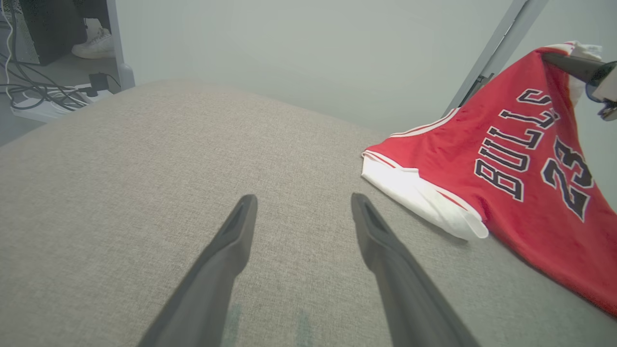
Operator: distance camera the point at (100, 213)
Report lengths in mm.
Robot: around 176 millimetres
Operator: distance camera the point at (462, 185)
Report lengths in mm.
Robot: around 288 millimetres
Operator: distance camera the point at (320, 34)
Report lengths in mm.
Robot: around 593 millimetres
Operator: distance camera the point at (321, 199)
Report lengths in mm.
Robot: around 239 millimetres
